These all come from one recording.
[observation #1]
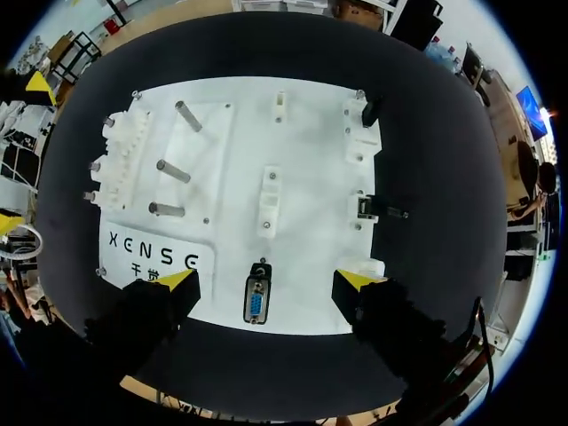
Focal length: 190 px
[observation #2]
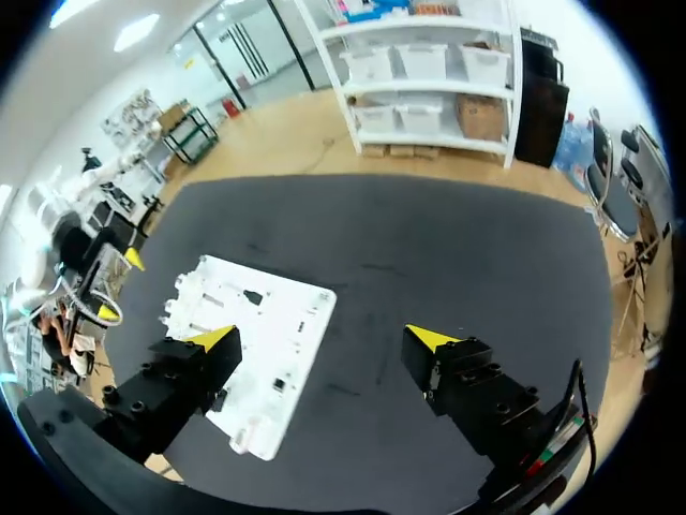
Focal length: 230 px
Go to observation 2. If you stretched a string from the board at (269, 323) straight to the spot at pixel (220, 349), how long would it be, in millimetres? About 229mm.
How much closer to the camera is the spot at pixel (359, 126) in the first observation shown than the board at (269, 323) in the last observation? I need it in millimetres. 158mm.
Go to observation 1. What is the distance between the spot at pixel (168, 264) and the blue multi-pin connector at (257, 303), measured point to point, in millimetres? About 98mm.
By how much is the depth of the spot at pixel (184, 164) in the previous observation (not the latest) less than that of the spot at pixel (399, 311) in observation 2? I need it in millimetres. 100mm.
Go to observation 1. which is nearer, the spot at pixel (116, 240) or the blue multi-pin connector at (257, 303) The blue multi-pin connector at (257, 303).
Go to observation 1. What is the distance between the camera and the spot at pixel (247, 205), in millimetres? About 155mm.
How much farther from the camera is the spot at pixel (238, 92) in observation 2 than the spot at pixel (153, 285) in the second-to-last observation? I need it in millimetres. 2787mm.
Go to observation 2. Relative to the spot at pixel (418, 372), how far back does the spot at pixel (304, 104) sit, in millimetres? About 2307mm.
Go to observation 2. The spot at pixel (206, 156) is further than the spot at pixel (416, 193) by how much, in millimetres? About 2265mm.
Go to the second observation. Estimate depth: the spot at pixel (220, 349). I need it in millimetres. About 79mm.
